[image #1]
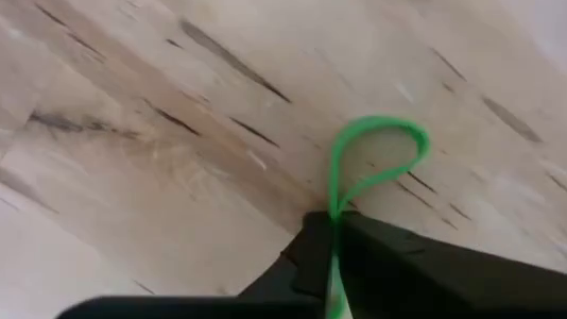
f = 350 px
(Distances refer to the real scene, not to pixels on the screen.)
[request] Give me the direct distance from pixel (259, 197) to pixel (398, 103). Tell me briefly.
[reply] From pixel (259, 197) to pixel (398, 103) it is 0.04 m.
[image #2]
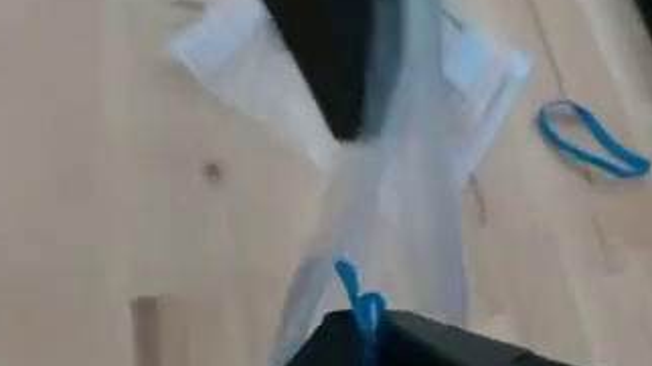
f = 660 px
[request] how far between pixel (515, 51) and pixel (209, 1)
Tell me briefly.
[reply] Pixel (515, 51) and pixel (209, 1) sit about 0.19 m from each other.
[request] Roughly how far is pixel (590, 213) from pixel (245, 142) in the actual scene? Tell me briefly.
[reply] The distance from pixel (590, 213) to pixel (245, 142) is 0.20 m.
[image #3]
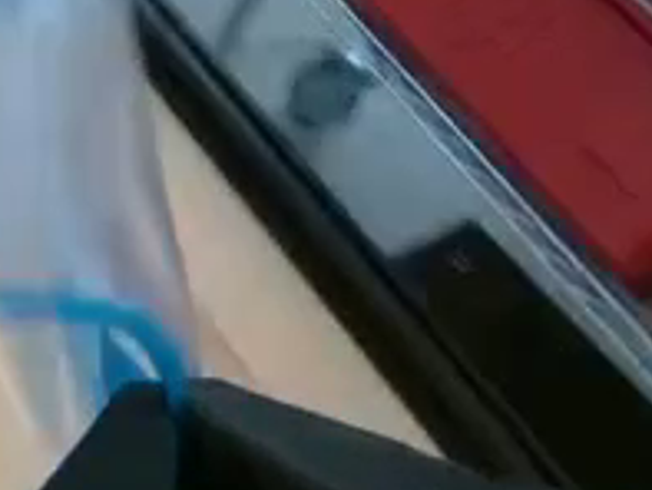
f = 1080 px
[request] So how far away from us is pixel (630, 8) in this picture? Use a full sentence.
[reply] From where the picture was taken, pixel (630, 8) is about 1.27 m away.
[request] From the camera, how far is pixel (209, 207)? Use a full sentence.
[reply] The estimated depth of pixel (209, 207) from the camera is 0.40 m.
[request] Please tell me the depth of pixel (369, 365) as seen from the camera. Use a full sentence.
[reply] From the viewpoint of this photo, pixel (369, 365) is 0.39 m away.
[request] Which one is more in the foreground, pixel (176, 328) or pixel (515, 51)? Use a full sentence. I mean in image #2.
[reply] When pixel (176, 328) and pixel (515, 51) are compared by distance to the camera, the closer is pixel (176, 328).
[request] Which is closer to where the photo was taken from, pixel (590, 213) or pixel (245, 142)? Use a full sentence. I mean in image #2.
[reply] For pixel (590, 213) versus pixel (245, 142), closer to the camera is pixel (245, 142).
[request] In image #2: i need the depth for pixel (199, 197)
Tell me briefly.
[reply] The distance from the camera to pixel (199, 197) is 0.28 m.
